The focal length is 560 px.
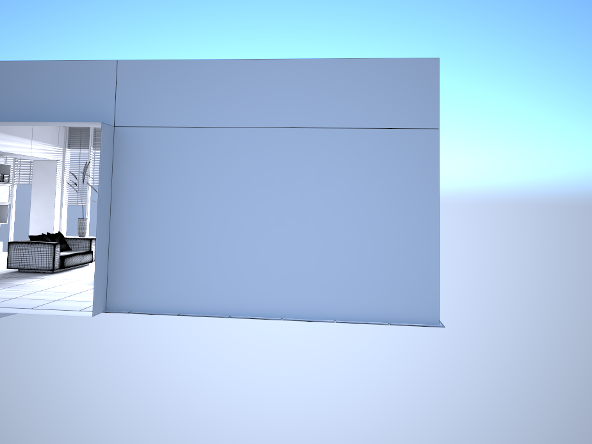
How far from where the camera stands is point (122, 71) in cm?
678

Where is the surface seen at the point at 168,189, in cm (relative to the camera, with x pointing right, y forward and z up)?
(-153, 677, 38)

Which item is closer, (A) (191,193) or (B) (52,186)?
(A) (191,193)

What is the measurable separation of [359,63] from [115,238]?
3.61 metres

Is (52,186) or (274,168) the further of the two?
(52,186)

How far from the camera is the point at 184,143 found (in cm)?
674

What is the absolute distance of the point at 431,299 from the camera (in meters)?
6.53

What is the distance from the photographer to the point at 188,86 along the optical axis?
22.0ft

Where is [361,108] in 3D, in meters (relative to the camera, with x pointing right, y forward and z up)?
(0.77, 6.53, 1.32)

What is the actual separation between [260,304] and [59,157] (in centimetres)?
861

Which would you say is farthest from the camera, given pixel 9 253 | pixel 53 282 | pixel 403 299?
pixel 9 253

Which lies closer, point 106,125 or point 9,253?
point 106,125

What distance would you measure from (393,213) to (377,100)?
1.32m

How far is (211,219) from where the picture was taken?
673 centimetres

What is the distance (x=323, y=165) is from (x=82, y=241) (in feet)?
21.9

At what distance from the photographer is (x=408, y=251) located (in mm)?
6539

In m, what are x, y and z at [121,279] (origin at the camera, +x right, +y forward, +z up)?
(-2.09, 6.85, -0.68)

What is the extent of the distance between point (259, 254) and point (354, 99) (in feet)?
6.99

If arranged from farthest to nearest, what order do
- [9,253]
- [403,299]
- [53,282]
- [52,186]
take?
1. [52,186]
2. [9,253]
3. [53,282]
4. [403,299]

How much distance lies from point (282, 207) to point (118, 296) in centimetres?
224

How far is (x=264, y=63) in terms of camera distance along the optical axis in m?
6.62

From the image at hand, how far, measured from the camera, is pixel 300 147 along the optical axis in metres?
6.61

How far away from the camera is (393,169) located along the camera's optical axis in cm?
652
